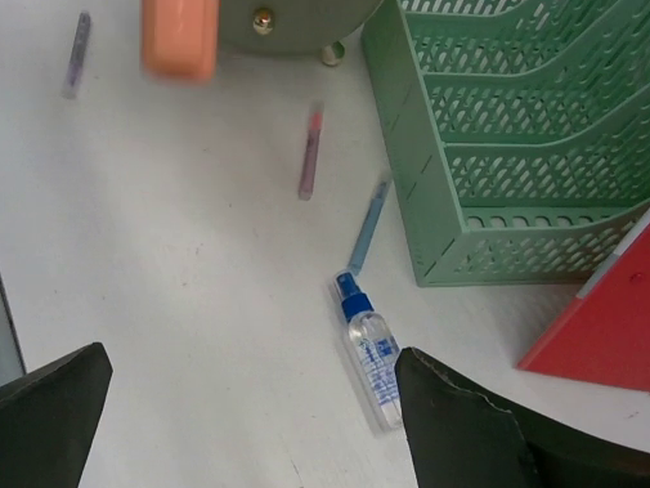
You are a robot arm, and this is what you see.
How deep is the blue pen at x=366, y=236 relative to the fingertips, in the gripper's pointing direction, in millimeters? 250 mm
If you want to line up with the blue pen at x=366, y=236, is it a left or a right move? Right
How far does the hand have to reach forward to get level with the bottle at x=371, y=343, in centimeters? 13.9 cm
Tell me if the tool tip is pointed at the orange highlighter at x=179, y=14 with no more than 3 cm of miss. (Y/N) N
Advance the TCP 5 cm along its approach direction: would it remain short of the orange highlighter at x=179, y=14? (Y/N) Y
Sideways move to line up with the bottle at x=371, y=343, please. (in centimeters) 8.1 cm right
